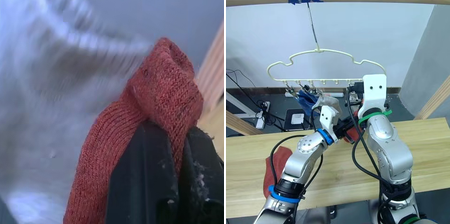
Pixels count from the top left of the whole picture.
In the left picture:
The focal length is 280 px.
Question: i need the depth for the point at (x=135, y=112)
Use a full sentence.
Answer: In camera coordinates, the point at (x=135, y=112) has a depth of 9.0cm.

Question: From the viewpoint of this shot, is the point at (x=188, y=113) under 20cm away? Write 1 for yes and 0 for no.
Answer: 1

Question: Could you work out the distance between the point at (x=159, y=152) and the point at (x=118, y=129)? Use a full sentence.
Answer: Between the point at (x=159, y=152) and the point at (x=118, y=129), the distance is 2.4cm.

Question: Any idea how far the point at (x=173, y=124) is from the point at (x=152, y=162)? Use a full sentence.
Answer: Measured point to point, the point at (x=173, y=124) and the point at (x=152, y=162) are 1.6cm apart.

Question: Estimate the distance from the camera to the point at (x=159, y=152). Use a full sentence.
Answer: The point at (x=159, y=152) lies at roughly 6.7cm from the camera.

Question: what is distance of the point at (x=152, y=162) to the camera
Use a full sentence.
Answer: Looking through the camera, the point at (x=152, y=162) is about 6.5cm away.

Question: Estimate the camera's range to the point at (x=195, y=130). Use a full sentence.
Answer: The picture puts the point at (x=195, y=130) at a depth of 8.1cm.

